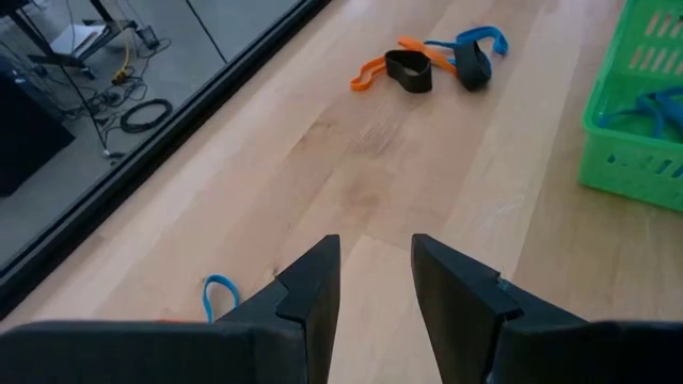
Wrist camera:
Right now, the green basket at (632, 161) is 16cm from the gripper tips.
